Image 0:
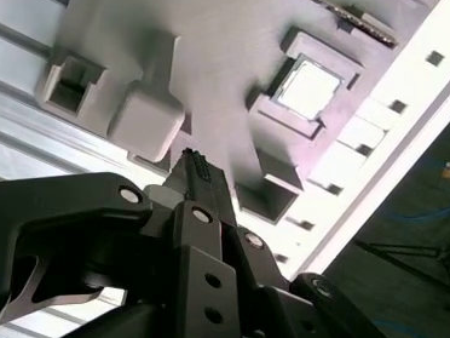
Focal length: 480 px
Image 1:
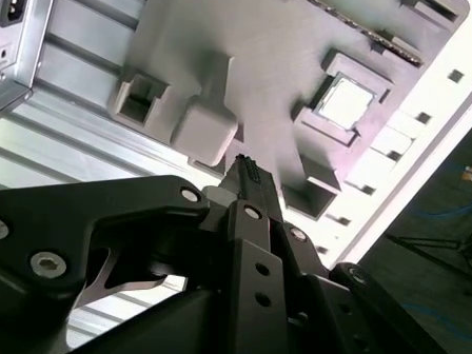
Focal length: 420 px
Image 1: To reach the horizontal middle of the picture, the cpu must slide left.
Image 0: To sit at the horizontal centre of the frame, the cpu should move left.
